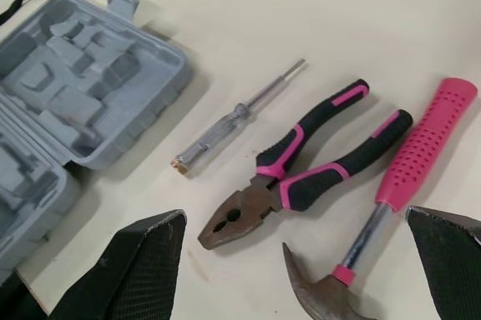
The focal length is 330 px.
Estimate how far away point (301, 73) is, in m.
0.25
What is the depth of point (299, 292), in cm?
17.8
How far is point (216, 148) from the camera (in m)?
0.24
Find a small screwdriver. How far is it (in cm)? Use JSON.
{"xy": [184, 161], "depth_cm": 23.2}
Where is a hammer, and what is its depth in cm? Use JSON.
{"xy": [323, 300], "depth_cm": 17.2}
